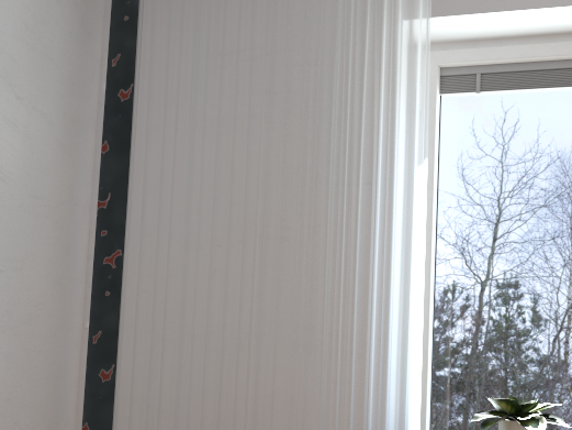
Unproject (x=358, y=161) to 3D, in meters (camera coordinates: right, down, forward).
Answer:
(0.23, -0.17, 3.13)

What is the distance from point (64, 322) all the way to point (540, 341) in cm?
158

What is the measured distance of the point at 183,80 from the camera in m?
3.35

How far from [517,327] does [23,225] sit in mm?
1625

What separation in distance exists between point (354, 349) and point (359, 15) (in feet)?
3.53

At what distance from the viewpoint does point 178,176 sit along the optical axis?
3290 mm

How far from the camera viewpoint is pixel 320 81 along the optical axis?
3193 millimetres

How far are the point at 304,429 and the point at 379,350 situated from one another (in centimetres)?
34

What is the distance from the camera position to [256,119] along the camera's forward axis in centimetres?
324

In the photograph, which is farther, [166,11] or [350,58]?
[166,11]

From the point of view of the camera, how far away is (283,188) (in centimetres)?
316

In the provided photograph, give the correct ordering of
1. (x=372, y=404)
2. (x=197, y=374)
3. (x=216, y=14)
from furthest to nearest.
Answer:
1. (x=216, y=14)
2. (x=197, y=374)
3. (x=372, y=404)

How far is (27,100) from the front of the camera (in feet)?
10.2

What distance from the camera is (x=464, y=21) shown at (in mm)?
3239

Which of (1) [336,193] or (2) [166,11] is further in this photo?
(2) [166,11]

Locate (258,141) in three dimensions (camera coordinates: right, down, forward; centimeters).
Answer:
(-9, -24, 323)

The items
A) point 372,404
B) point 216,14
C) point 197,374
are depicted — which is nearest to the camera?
point 372,404

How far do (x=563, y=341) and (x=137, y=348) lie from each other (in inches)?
54.6

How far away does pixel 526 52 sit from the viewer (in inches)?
131

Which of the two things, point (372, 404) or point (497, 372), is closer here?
point (372, 404)

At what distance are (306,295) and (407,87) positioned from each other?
72 centimetres

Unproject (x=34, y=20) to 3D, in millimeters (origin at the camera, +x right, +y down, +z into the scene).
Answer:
(-805, -620, 3147)

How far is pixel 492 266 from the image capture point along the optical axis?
3.25 metres
